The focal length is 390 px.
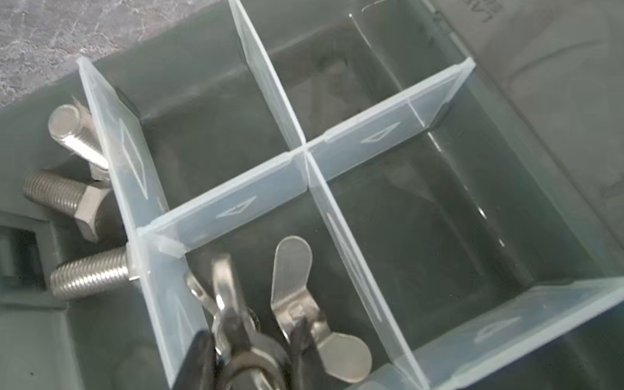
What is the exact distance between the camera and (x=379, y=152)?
18.8cm

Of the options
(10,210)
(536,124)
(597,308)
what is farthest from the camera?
(536,124)

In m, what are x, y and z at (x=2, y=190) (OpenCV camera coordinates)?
(-0.136, -0.001, 0.153)

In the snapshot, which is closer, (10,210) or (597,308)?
(597,308)

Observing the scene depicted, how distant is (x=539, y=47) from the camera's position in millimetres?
207

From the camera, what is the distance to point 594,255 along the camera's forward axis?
14.0 cm

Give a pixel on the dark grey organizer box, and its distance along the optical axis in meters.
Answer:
(17, 339), 0.136 meters

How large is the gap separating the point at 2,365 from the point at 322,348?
11.4 cm

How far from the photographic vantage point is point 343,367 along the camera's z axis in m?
0.16

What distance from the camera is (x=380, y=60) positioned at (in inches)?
7.92

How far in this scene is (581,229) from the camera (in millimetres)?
140

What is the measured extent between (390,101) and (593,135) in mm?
112

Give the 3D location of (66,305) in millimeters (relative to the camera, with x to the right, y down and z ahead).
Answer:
(-111, 47, 168)

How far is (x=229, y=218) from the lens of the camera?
160 mm

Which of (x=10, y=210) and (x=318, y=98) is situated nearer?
(x=10, y=210)

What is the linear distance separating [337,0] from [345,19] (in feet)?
0.06

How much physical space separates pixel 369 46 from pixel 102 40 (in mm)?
154

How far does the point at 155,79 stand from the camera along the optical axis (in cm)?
17.3
